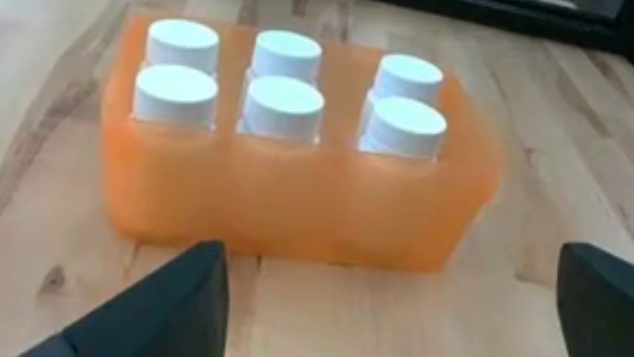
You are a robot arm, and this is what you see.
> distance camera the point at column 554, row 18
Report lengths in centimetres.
72.1
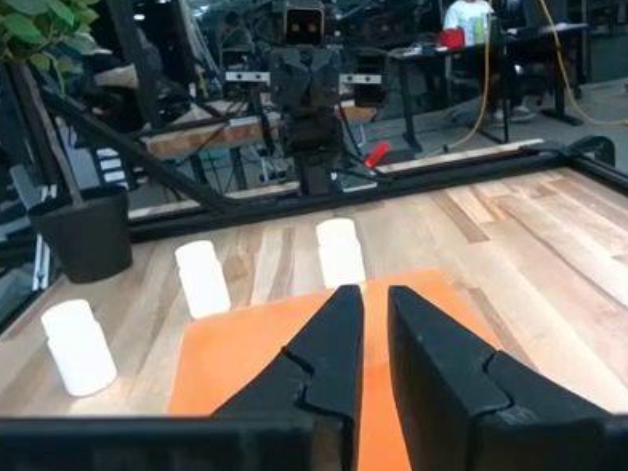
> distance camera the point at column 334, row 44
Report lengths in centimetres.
60.4
